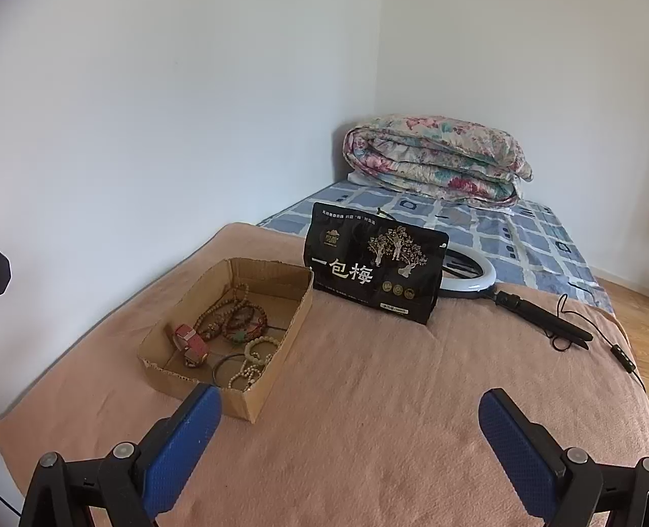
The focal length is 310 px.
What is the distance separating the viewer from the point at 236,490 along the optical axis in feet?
0.793

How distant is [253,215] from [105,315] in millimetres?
498

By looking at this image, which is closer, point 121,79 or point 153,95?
point 121,79

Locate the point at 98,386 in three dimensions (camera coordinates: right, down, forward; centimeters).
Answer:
(-33.1, 16.5, 33.7)

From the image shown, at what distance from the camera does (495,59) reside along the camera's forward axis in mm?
1140

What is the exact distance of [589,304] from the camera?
541 mm

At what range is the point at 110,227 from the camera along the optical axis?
1.528ft

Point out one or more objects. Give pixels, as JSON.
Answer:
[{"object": "ring light", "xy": [468, 272]}]

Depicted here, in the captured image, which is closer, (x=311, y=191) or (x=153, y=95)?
(x=153, y=95)

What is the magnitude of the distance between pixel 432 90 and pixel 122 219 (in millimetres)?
1499

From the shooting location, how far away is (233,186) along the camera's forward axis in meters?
0.757

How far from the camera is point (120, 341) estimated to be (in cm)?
41.7

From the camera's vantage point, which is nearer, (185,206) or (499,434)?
(499,434)

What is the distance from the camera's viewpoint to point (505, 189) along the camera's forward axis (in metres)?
1.031

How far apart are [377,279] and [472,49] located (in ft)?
4.779

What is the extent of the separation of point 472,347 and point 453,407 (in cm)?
12.8

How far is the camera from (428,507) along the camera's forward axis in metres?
0.222

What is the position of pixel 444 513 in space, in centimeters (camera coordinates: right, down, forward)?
(11.4, 24.1, 21.4)
